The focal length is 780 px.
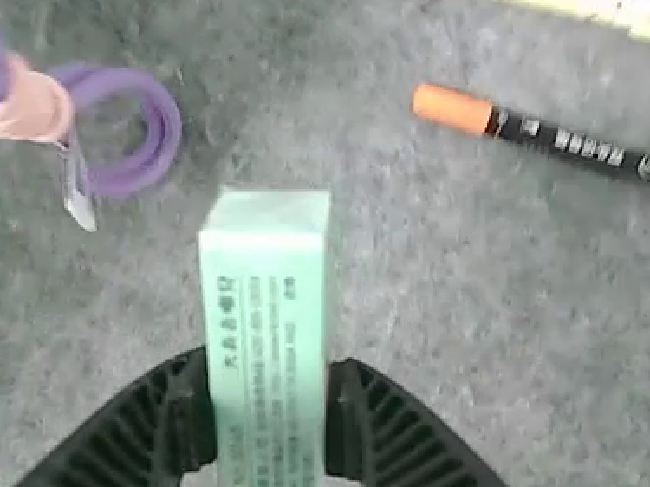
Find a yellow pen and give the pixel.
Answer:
(585, 0)

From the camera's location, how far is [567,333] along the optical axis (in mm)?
280

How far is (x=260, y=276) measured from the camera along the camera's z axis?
109 mm

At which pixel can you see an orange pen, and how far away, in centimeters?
(611,155), 27.0 centimeters

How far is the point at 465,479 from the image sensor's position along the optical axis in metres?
0.100

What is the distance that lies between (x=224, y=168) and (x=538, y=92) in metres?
0.115

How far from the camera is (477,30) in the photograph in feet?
0.911

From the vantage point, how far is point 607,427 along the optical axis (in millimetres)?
280

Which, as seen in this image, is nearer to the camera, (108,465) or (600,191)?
(108,465)

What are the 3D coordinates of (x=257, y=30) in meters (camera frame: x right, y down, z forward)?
(-0.024, -0.074, 0.274)

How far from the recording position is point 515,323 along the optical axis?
0.918ft

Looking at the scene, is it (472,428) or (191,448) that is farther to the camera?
(472,428)

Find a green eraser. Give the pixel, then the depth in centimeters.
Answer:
(267, 338), 11.4 centimeters

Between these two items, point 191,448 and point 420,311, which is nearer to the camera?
point 191,448

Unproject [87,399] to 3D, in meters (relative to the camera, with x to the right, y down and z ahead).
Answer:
(-0.082, 0.054, 0.271)

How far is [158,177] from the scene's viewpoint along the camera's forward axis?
0.271 meters

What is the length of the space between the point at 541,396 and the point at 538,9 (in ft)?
0.452

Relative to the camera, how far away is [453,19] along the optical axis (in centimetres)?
27.7

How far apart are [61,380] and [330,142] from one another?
0.409ft

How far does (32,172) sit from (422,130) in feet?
0.447
